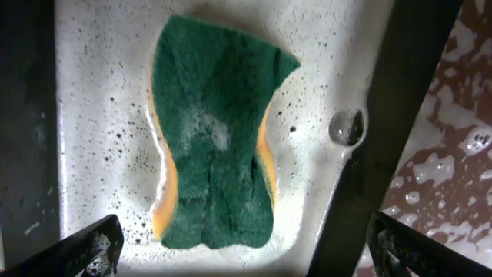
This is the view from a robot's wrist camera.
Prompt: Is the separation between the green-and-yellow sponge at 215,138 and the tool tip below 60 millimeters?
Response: yes

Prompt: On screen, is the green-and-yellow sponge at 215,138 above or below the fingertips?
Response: above

